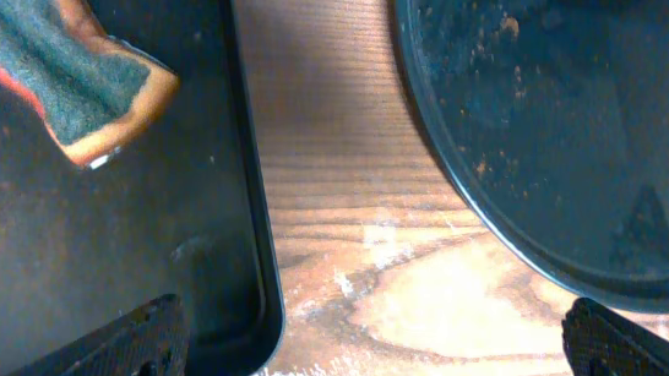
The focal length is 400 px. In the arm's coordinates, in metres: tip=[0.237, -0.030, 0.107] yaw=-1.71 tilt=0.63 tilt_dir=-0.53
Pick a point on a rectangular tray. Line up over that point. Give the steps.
Rectangular tray: at (108, 236)
Going straight down, the gripper lands at: (312, 267)
Error right in the image ≈ -0.094 m
Error up in the image ≈ 0.015 m
Image right, in the arm's axes = (cos(yaw), sin(yaw)) = (cos(-1.71), sin(-1.71)) = (-0.139, -0.990)
Image up, in the arm's axes = (-sin(yaw), cos(yaw)) = (0.990, -0.139)
Move = error right × image right + error up × image up = -0.094 × (-0.139, -0.990) + 0.015 × (0.990, -0.139) = (0.028, 0.091) m
New position = tip + move = (0.237, -0.030) + (0.028, 0.091) = (0.265, 0.061) m
Distance to move = √(0.028² + 0.091²) = 0.095 m
Lined up already (within 0.02 m)? 0.095 ≥ 0.02, so no
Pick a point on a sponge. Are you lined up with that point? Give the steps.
Sponge: at (97, 90)
Going straight down, the gripper lands at: (312, 267)
Error right in the image ≈ -0.093 m
Error up in the image ≈ 0.075 m
Image right, in the arm's axes = (cos(yaw), sin(yaw)) = (cos(-1.71), sin(-1.71)) = (-0.139, -0.990)
Image up, in the arm's axes = (-sin(yaw), cos(yaw)) = (0.990, -0.139)
Move = error right × image right + error up × image up = -0.093 × (-0.139, -0.990) + 0.075 × (0.990, -0.139) = (0.087, 0.082) m
New position = tip + move = (0.237, -0.030) + (0.087, 0.082) = (0.324, 0.052) m
Distance to move = √(0.087² + 0.082²) = 0.120 m
Lined up (within 0.02 m)? 0.120 ≥ 0.02, so no
